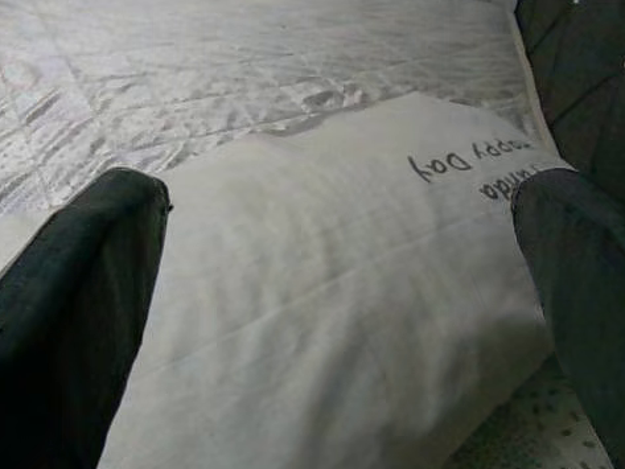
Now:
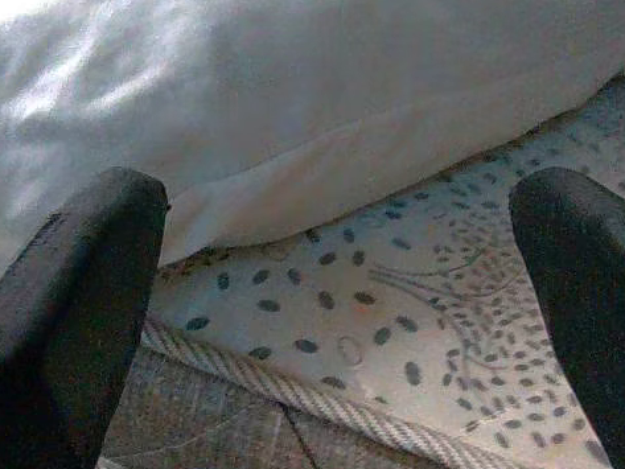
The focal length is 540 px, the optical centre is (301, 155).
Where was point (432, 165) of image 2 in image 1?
out of view
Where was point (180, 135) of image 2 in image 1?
out of view
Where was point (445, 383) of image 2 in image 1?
out of view
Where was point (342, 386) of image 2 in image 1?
out of view
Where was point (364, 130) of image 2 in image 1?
out of view
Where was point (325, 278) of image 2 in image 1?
out of view
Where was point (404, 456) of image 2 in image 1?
out of view
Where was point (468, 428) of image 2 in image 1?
out of view
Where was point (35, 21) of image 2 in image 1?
out of view
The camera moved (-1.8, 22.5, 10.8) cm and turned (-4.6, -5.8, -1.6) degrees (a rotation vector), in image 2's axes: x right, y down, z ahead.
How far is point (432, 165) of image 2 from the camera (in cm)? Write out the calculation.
In image 1: out of view, so can't triangulate
Depth ≈ 23.2 cm
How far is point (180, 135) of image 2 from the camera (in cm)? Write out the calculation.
In image 1: out of view, so can't triangulate
Depth ≈ 13.8 cm
